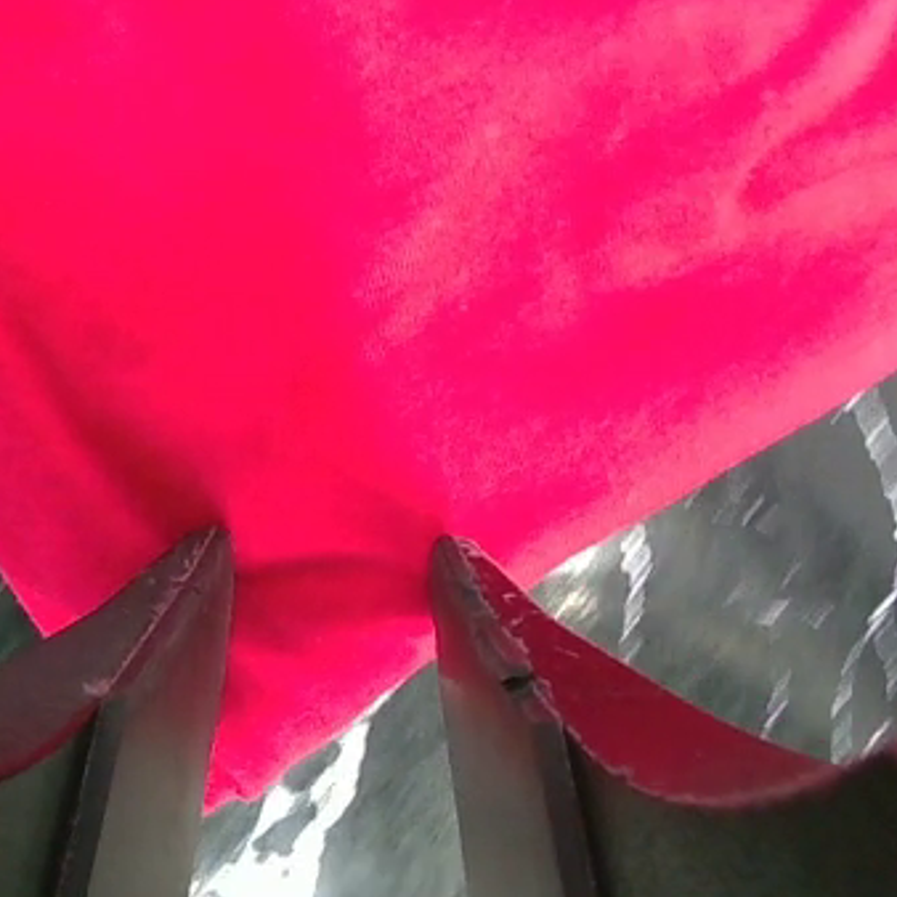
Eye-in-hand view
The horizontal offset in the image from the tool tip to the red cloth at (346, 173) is three millimetres right.
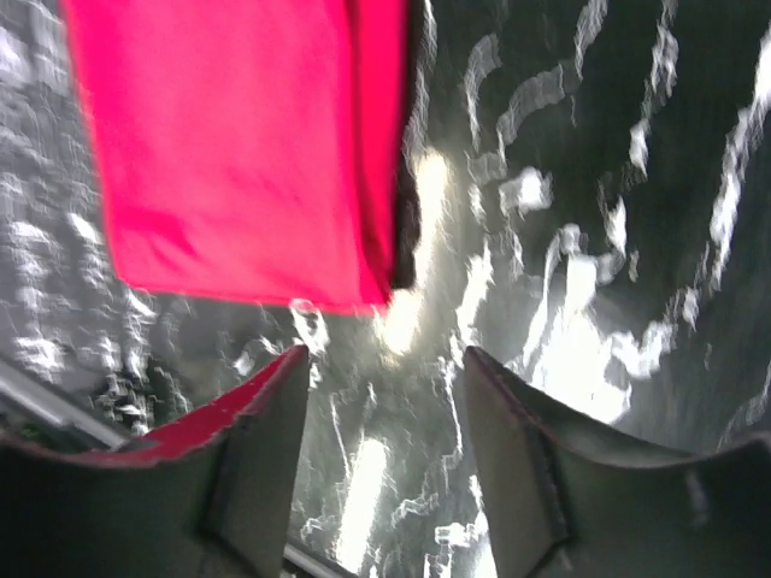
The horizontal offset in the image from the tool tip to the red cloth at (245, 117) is seventy-two millimetres left.
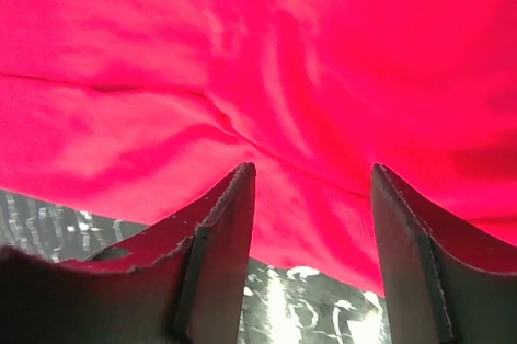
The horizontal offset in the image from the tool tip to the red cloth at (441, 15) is fifty-two millimetres right.
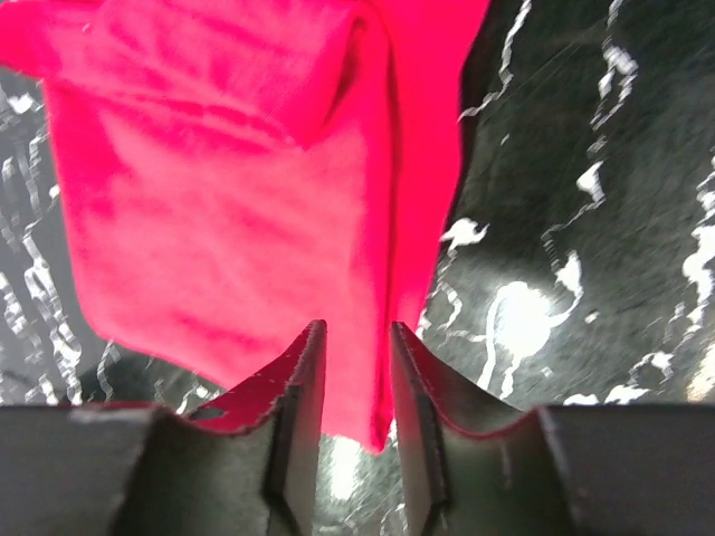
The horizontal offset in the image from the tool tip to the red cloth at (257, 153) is thirty-seven millimetres left.
